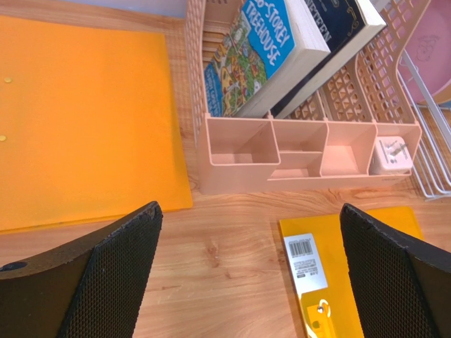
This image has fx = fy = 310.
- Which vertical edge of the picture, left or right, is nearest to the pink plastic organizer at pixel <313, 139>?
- Right
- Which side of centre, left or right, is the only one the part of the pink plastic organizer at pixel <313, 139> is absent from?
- Left
